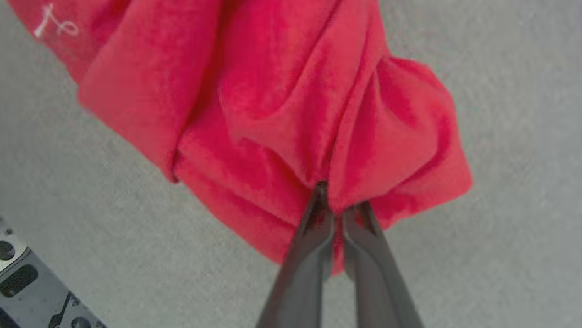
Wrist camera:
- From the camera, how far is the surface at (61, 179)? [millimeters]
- Approx. 197 mm
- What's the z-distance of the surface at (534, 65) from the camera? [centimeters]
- Approx. 18.2 cm
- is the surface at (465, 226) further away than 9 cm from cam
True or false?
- True
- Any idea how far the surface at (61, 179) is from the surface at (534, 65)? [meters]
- Approx. 0.306 m
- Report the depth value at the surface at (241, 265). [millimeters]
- Approx. 195 mm
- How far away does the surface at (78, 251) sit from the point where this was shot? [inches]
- Approx. 8.0 in
